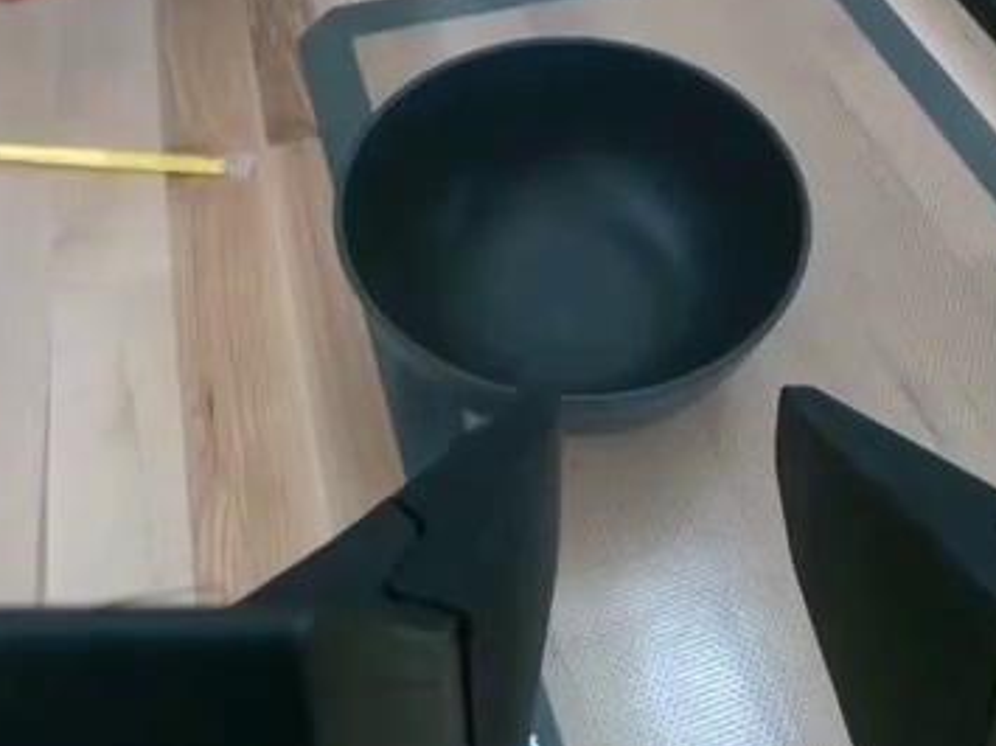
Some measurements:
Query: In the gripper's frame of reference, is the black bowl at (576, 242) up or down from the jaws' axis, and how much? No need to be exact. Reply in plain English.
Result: Move 2 inches down.
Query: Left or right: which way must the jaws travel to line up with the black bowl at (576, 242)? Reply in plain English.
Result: Going by the photo, left.
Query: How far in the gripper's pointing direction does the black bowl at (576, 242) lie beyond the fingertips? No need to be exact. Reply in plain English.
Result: Something like 9 inches.
